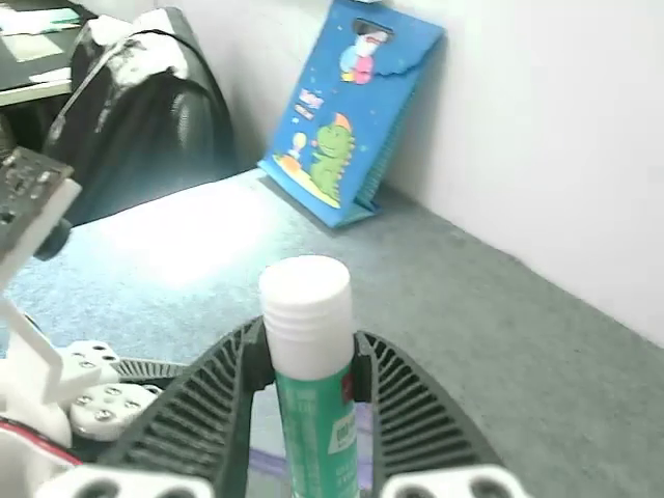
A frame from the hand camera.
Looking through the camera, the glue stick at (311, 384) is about 11.7 cm away.
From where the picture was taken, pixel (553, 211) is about 50.7 cm away.
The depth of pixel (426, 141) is 60.6 cm.
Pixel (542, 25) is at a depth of 44.4 cm.
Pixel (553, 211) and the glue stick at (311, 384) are 46.1 cm apart.
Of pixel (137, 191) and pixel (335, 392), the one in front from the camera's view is pixel (335, 392).
